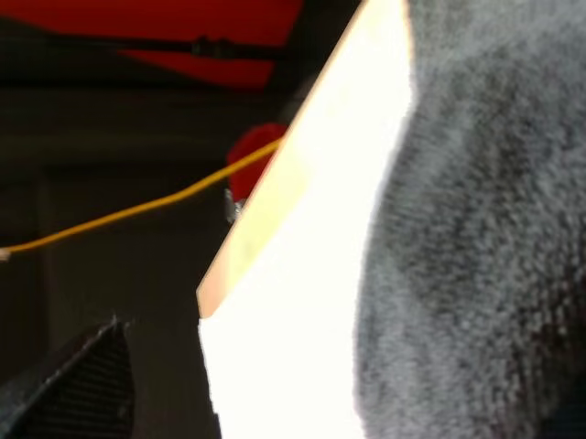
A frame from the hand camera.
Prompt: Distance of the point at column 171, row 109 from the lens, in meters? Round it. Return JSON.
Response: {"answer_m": 1.08}

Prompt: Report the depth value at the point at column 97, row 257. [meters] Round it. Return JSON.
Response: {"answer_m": 1.03}

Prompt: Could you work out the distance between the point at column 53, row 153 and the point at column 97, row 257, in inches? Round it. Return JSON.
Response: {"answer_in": 8}

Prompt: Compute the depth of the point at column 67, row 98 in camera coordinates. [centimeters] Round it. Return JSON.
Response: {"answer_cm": 102}

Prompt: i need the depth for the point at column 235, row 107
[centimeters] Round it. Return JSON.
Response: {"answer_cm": 112}

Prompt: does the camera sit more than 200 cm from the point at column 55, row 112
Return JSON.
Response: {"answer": false}

